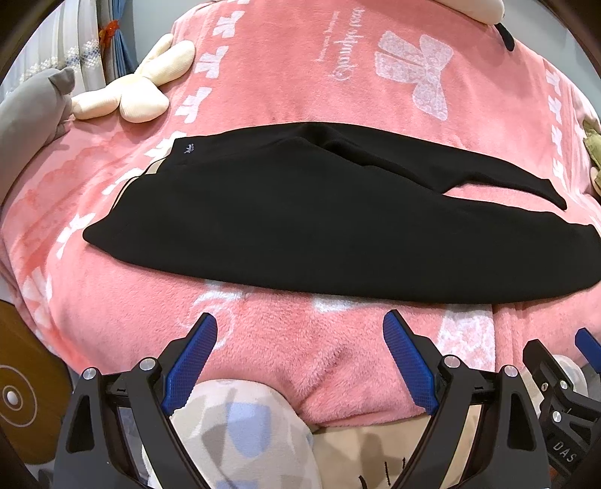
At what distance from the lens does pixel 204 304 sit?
0.576 ft

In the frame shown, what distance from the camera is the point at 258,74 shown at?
438 millimetres

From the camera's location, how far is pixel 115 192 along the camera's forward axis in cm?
30.6

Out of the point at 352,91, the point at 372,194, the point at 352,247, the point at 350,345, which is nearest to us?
the point at 350,345

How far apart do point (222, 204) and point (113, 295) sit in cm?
16.0

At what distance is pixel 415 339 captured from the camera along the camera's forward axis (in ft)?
0.275

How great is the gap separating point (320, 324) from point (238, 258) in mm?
81

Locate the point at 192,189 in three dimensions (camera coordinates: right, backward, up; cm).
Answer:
(-12.7, -24.4, 7.3)

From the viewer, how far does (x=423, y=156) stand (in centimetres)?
34.7

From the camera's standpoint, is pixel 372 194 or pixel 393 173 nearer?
pixel 372 194

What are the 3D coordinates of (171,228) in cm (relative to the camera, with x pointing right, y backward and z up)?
(-13.1, -20.9, 2.4)

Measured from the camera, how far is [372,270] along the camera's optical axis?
0.170 m

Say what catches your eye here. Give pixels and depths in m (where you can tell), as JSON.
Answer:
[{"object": "grey cushion", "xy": [30, 117]}, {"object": "pink blanket", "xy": [301, 75], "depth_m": 0.429}, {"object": "cream plush toy", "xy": [135, 90], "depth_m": 0.395}]

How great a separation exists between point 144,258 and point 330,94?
18.86 inches

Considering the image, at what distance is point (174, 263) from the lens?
0.184 m

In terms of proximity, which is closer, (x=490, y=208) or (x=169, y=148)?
(x=490, y=208)

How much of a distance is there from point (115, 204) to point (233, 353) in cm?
29.5

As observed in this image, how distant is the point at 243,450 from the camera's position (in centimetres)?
9.5
